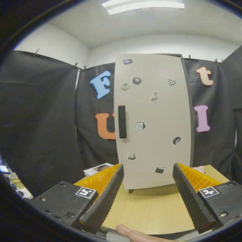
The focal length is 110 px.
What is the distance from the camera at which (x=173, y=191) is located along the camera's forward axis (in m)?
0.48

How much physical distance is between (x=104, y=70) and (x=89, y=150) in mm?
1110

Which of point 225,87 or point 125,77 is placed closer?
point 125,77

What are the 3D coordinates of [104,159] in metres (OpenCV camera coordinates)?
(-0.207, 0.504, 1.168)

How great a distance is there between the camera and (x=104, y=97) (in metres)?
1.17

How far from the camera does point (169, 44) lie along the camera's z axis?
3.648 ft

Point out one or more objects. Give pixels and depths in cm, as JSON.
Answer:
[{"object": "shoe cabinet", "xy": [159, 134], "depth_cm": 40.4}]

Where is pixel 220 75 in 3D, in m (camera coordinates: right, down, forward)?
(1.052, -0.617, 0.700)

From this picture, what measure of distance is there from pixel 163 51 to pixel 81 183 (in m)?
1.69

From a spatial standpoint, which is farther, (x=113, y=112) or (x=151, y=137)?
(x=113, y=112)

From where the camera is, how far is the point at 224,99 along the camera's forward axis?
70.3cm

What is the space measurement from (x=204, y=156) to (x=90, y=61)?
2351mm

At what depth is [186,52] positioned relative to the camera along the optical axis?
39.11 inches

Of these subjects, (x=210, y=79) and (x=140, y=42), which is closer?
(x=210, y=79)

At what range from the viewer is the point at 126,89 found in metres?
0.41

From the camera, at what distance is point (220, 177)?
385 millimetres

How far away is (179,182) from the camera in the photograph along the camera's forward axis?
0.10 metres

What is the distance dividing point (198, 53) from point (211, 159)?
1637 mm
